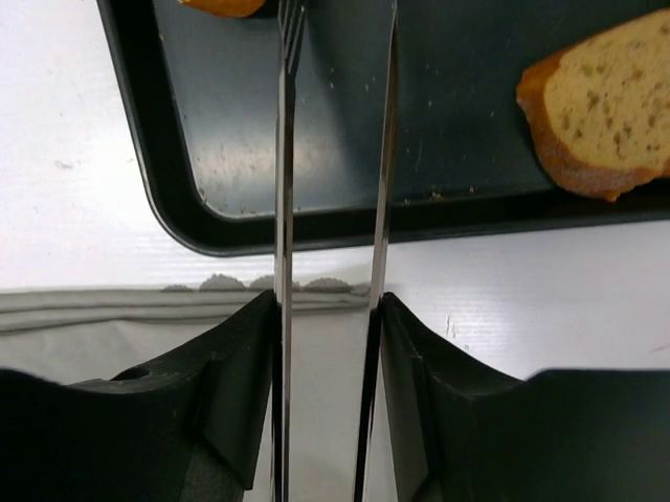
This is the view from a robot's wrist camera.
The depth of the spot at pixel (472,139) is 21.5 cm.
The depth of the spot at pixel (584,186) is 20.3 cm.
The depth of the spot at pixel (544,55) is 20.0 cm.
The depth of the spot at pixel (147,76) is 21.0 cm.
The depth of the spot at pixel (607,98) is 18.1 cm.
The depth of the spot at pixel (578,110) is 18.4 cm.
